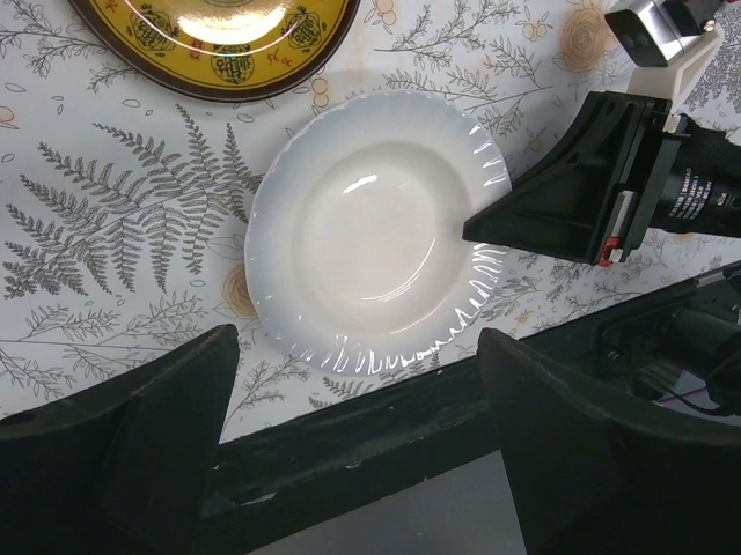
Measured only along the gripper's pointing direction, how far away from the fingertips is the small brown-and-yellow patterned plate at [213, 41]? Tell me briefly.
Something like 16.8 cm.
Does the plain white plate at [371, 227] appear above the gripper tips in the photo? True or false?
True.
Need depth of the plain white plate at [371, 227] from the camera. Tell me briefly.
It's roughly 30.6 cm from the lens.
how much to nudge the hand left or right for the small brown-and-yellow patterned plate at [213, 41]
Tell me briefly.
Should be 7.8 cm left.
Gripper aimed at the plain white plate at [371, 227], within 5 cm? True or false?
false
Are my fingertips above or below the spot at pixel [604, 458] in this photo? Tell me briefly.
In the photo, the fingertips are above the spot at pixel [604, 458].
